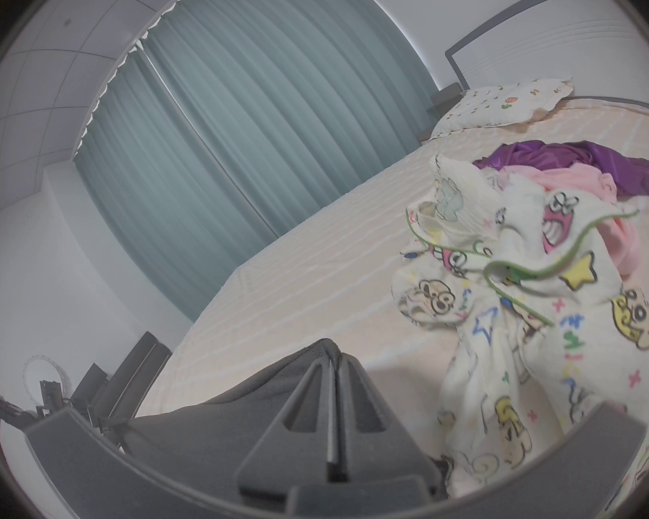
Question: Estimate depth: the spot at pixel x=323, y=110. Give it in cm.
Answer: 113.2 centimetres

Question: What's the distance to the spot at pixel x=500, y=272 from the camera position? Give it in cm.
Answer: 10.4 centimetres

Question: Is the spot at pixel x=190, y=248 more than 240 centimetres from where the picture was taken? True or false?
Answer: False

